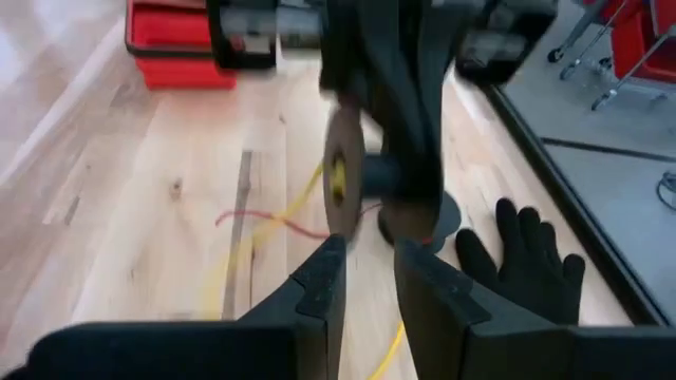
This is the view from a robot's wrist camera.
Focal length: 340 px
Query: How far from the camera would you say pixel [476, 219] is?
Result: Close to 35.5 cm.
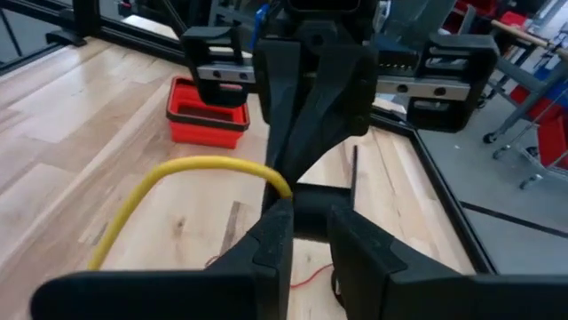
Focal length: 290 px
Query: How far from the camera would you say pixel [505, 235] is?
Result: Close to 185.0 cm.
